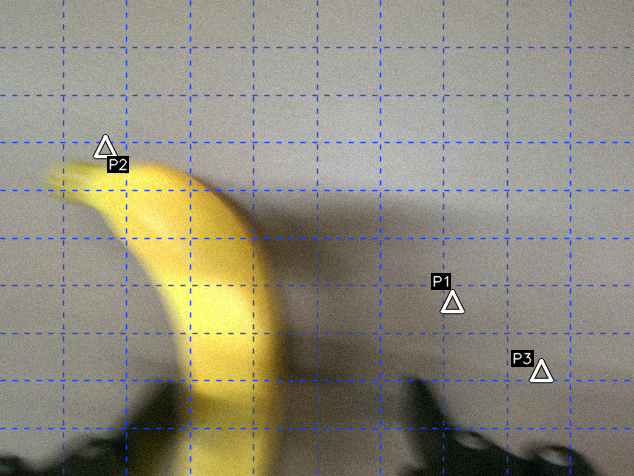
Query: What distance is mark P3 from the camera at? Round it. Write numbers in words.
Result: Six inches
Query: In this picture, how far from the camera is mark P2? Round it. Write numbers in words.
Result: Six inches
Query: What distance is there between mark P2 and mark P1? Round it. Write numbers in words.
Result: Six inches
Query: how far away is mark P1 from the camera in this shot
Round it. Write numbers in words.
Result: Six inches
